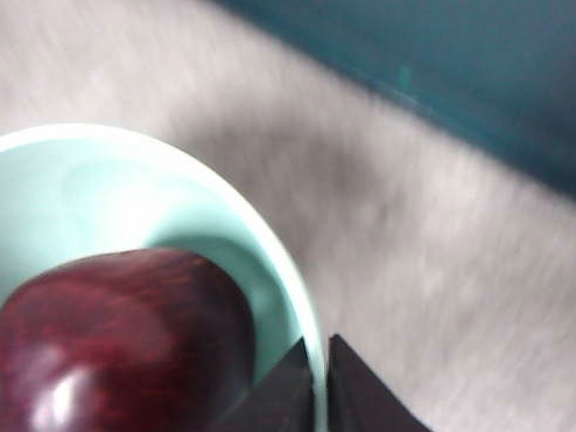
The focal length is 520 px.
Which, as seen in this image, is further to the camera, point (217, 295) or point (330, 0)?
point (330, 0)

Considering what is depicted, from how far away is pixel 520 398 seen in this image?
0.150 m

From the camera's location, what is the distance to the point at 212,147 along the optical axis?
18.0 cm

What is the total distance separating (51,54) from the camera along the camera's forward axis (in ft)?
0.648

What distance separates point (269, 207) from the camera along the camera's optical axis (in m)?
0.173

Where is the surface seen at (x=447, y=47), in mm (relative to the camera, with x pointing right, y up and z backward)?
(48, 50, -156)

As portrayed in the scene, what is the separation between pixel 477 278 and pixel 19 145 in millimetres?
128

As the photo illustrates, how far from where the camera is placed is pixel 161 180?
0.146 meters

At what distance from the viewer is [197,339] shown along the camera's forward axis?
0.126 m

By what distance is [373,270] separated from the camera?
6.43 inches

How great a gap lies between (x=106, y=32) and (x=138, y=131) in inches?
1.48

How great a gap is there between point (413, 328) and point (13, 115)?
0.162 m

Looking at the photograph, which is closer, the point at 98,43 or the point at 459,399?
the point at 459,399

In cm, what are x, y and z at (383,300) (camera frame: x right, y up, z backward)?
(3.0, -2.6, -16.2)

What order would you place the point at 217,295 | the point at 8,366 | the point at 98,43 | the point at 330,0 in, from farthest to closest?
the point at 98,43 → the point at 330,0 → the point at 217,295 → the point at 8,366

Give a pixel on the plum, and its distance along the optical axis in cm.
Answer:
(124, 370), 11.3 cm

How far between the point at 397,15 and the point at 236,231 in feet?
0.269

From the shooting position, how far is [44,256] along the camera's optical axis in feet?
0.533
